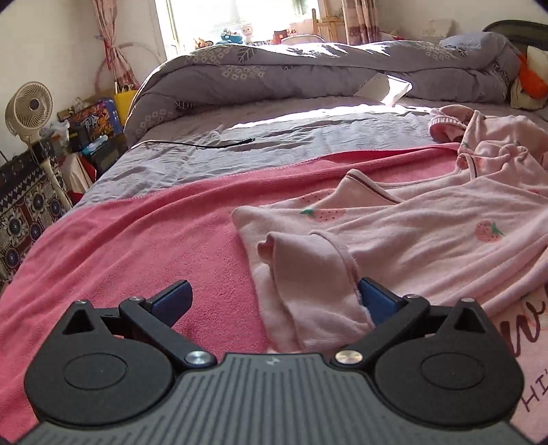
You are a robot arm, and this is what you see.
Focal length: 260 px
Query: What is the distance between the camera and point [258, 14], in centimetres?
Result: 216.9 centimeters
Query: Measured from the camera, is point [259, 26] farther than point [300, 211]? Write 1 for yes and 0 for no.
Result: 1
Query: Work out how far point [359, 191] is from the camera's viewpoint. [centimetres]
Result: 22.3 centimeters
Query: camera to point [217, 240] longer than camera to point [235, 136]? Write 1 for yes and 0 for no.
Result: 0
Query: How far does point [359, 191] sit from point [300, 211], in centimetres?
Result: 6.0 centimeters
